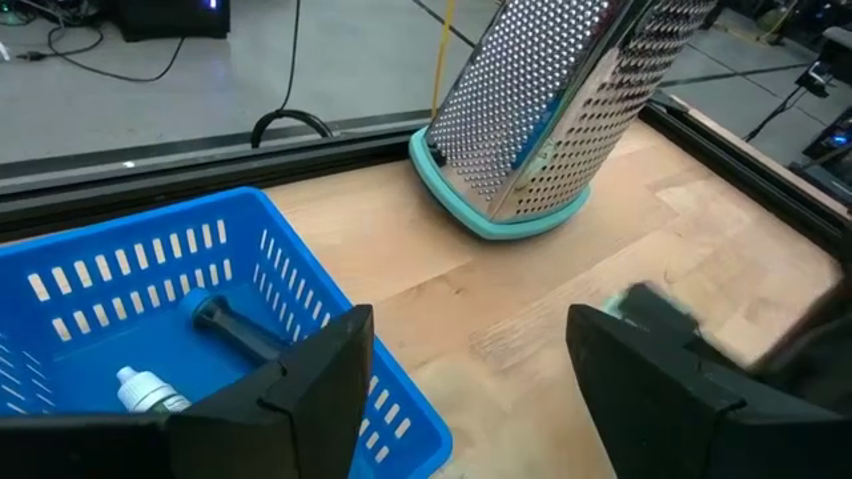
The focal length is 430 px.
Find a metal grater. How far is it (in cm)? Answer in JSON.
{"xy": [559, 108], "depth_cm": 24.3}
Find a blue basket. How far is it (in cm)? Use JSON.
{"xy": [160, 293], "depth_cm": 20.6}
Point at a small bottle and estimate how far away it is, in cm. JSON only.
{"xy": [147, 390], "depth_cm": 17.1}
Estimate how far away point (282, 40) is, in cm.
225.3
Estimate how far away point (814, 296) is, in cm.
40.7
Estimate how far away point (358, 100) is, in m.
2.061
